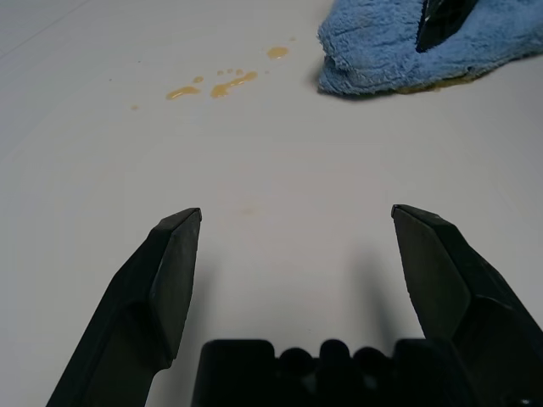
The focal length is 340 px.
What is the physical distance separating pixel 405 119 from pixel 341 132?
0.04 metres

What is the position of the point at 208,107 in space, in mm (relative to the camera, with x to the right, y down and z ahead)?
(-48, -76, 258)

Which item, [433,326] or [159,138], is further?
[159,138]

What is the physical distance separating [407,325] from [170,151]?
17.8cm

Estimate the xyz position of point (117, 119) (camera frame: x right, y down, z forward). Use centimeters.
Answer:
(-12.1, -6.7, 26.3)

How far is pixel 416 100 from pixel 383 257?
0.13m

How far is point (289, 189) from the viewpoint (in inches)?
7.60

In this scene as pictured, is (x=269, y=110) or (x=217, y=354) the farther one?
(x=269, y=110)

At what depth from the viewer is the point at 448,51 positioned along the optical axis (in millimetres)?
225

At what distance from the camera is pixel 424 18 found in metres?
0.22

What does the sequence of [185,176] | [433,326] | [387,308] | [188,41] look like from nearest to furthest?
[433,326] < [387,308] < [185,176] < [188,41]

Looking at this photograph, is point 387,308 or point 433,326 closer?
point 433,326

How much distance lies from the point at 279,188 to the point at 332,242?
0.05 metres

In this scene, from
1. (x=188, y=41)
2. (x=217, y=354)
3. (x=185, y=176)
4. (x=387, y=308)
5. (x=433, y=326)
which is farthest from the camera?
(x=188, y=41)

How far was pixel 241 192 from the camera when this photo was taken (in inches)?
7.71

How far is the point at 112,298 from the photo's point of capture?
0.247ft

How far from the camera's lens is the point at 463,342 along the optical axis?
83 mm

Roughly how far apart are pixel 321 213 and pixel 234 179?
0.06m

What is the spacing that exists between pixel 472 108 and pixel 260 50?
18.3cm

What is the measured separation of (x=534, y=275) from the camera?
140 millimetres

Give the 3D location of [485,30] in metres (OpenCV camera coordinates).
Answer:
(0.146, -0.119, 0.226)

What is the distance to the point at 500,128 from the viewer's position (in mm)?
200

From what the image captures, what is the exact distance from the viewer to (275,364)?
0.06 metres
